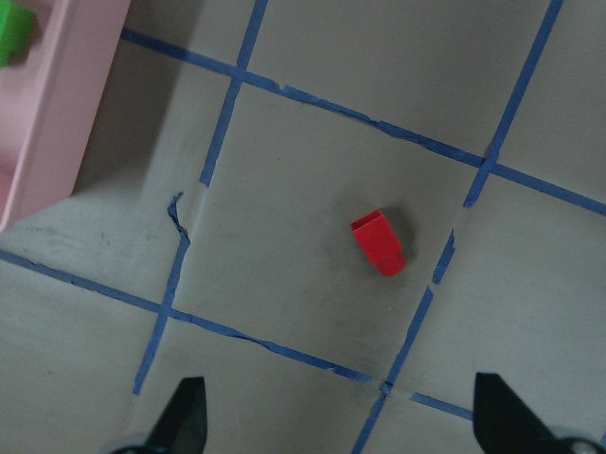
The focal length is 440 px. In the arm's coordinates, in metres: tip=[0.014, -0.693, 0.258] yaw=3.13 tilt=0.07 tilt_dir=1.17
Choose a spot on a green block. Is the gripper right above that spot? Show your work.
Green block: pixel (17, 19)
Where the gripper would land: (325, 244)
Offset right in the image: about -0.252 m
Offset up in the image: about 0.201 m
Image right, in the arm's axes = (cos(yaw), sin(yaw)) = (cos(3.13), sin(3.13)) = (-1.000, 0.012)
Image up, in the arm's axes = (-sin(yaw), cos(yaw)) = (-0.012, -1.000)
Move = offset right * image right + offset up * image up = -0.252 * (-1.000, 0.012) + 0.201 * (-0.012, -1.000) = (0.250, -0.204) m
Goal = tip + move = (0.014, -0.693) + (0.250, -0.204) = (0.264, -0.897) m
Distance to move = sqrt(0.250^2 + (-0.204)^2) = 0.323 m
Lined up (within 0.02 m)? 0.323 >= 0.02, so no
